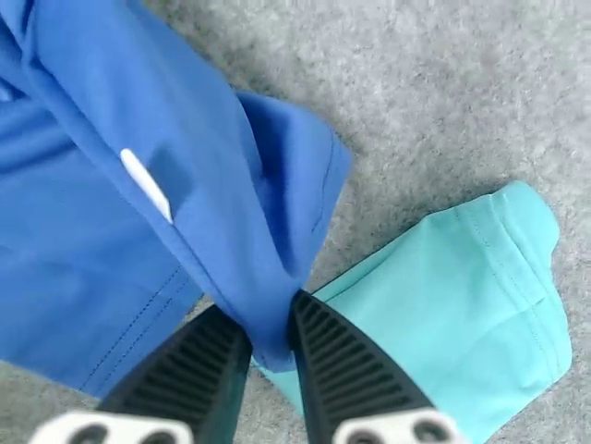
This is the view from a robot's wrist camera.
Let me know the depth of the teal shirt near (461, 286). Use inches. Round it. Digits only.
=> 9
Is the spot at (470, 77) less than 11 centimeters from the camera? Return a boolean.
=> false
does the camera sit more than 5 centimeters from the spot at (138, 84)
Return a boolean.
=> true
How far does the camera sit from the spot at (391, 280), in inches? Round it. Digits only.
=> 8
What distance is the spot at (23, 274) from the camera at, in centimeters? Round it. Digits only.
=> 18
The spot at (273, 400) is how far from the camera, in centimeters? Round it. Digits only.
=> 24
